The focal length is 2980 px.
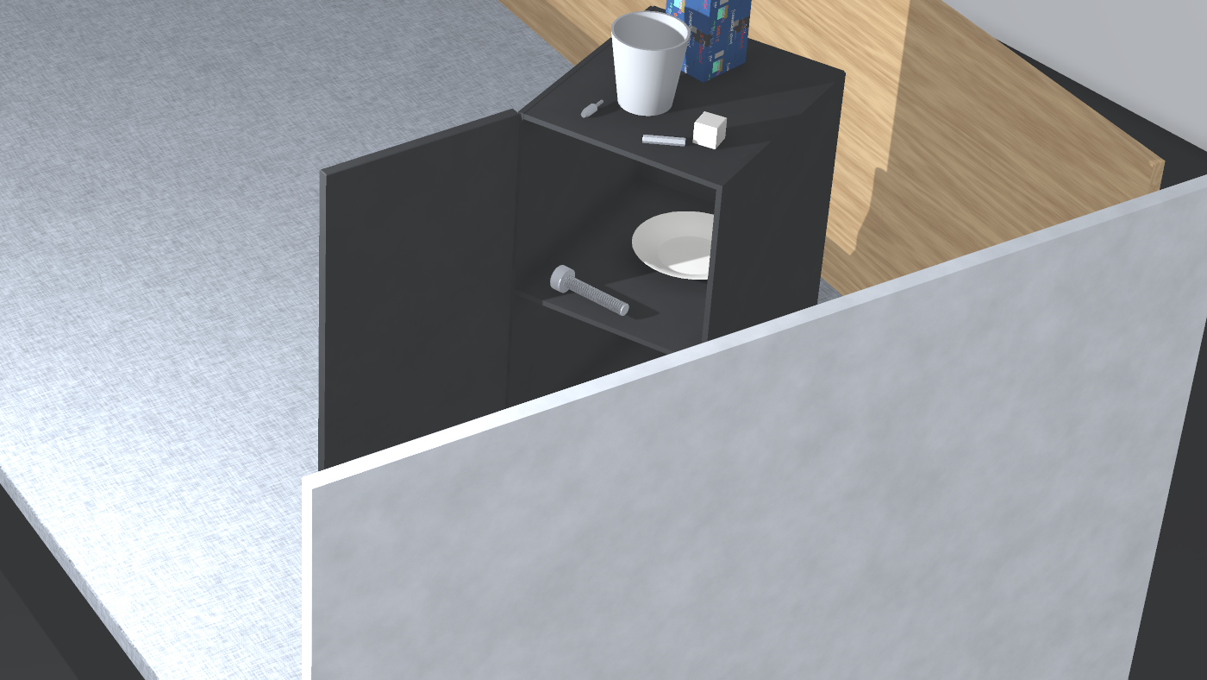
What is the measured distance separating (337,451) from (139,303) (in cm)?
52.6

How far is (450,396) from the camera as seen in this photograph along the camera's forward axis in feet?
11.761

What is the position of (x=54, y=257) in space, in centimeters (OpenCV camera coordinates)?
(-73.3, -11.0, 398.7)

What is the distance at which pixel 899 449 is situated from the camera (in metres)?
3.223

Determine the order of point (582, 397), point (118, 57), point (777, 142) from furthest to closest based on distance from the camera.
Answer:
point (118, 57) → point (777, 142) → point (582, 397)

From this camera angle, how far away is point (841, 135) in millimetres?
4168

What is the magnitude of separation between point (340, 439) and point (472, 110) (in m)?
0.964

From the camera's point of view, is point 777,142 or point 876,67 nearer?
point 777,142

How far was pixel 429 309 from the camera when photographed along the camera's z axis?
3.486 metres

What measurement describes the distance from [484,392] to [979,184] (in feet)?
2.490

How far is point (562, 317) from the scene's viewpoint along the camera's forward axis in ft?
12.146

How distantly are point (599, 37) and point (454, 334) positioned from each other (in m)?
1.237

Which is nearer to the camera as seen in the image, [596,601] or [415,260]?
[596,601]

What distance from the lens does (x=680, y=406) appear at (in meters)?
2.986

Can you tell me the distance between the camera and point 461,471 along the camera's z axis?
286.0 centimetres

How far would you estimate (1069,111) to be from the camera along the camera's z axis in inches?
146.59

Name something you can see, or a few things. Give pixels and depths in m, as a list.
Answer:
- bolt (569,281): 3.535 m
- block (709,130): 3.359 m

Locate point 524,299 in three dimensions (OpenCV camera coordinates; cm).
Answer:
(-9.5, -4.9, 358.5)
